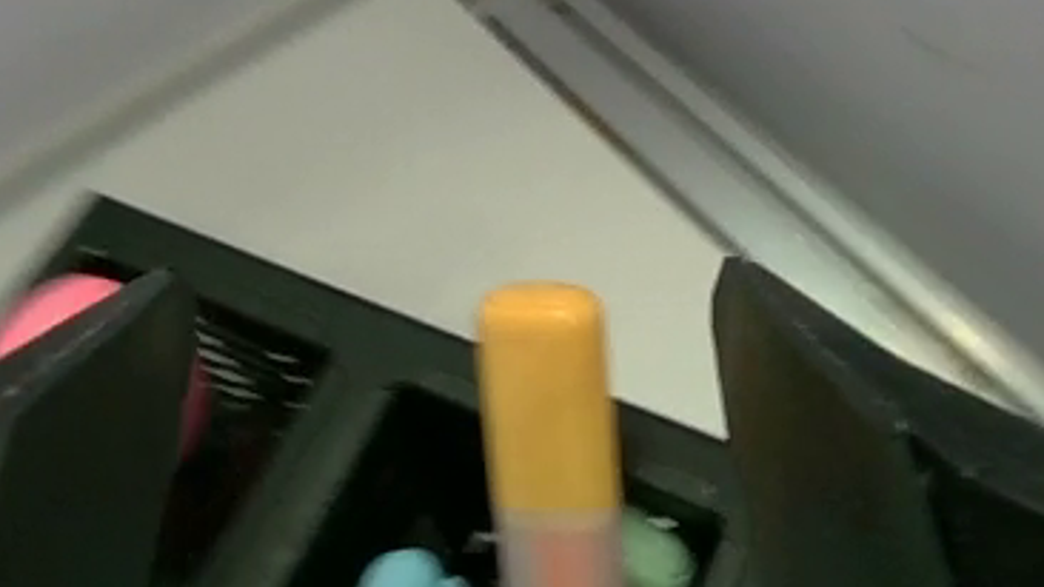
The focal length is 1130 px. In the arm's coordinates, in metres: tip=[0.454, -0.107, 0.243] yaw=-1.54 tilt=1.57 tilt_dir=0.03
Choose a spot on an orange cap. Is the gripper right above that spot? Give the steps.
Orange cap: pixel (546, 397)
Spot straight below the gripper: (523, 491)
Error right in the image ≈ 0.005 m
Error up in the image ≈ 0.012 m
Image right, in the arm's axes = (cos(yaw), sin(yaw)) = (cos(-1.54), sin(-1.54)) = (0.031, -1.000)
Image up, in the arm's axes = (-sin(yaw), cos(yaw)) = (1.000, 0.031)
Move = error right * image right + error up * image up = 0.005 * (0.031, -1.000) + 0.012 * (1.000, 0.031) = (0.012, -0.005) m
Goal = tip + move = (0.454, -0.107) + (0.012, -0.005) = (0.466, -0.112) m
Distance to move = sqrt(0.012^2 + (-0.005)^2) = 0.013 m
Lined up (within 0.02 m)? 0.013 < 0.02, so yes
